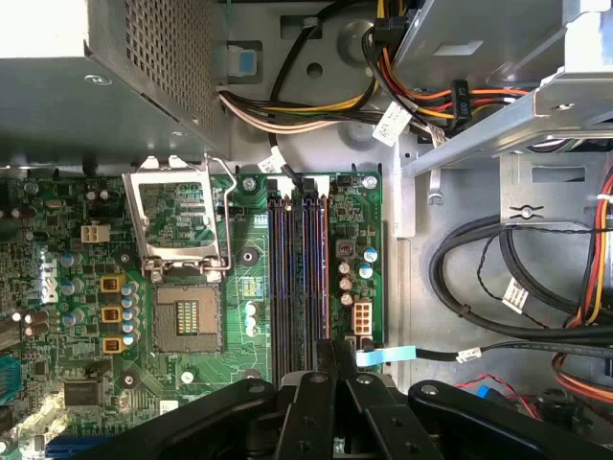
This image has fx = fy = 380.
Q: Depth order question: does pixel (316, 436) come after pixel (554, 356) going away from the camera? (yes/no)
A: No.
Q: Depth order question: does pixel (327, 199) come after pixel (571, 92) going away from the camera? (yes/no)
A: Yes.
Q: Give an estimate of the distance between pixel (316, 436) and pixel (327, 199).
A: Just about 14.6 centimetres.
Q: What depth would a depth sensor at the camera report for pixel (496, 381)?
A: It's roughly 24.2 centimetres from the lens.
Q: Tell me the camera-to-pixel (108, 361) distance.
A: Somewhere near 23.1 centimetres.
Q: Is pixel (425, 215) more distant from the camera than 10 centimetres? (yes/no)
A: Yes.
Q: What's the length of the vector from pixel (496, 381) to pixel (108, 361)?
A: They're about 24.5 centimetres apart.
